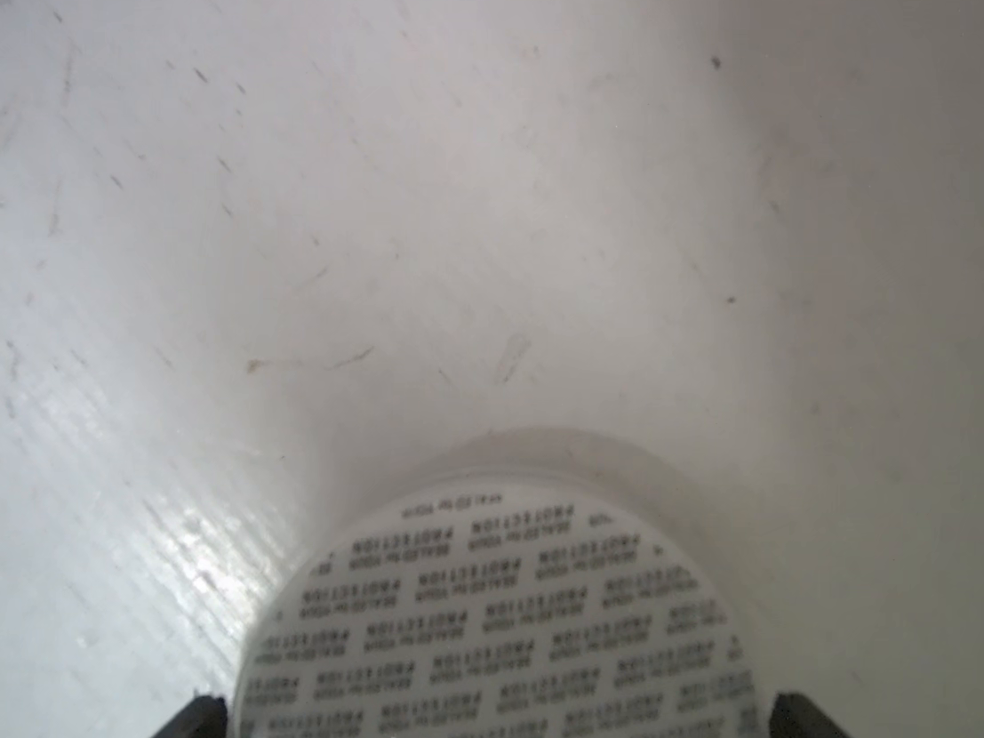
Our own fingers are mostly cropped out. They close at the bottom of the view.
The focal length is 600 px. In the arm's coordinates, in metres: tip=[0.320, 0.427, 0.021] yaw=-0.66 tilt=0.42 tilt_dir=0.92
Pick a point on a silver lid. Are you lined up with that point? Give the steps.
Silver lid: pixel (501, 644)
Where the gripper would land: (504, 726)
Error right in the picture: about 0.000 m
Error up in the picture: about 0.015 m
Picture right, in the arm's axes = (cos(yaw), sin(yaw)) = (cos(-0.66), sin(-0.66)) = (0.790, -0.613)
Picture up, in the arm's axes = (-sin(yaw), cos(yaw)) = (0.613, 0.790)
Move = error right * picture right + error up * picture up = 0.000 * (0.790, -0.613) + 0.015 * (0.613, 0.790) = (0.009, 0.012) m
Target = tip + move = (0.320, 0.427) + (0.009, 0.012) = (0.329, 0.439) m
Length of the move = sqrt(0.009^2 + 0.012^2) = 0.015 m
Lined up (within 0.02 m)? 0.015 < 0.02, so yes
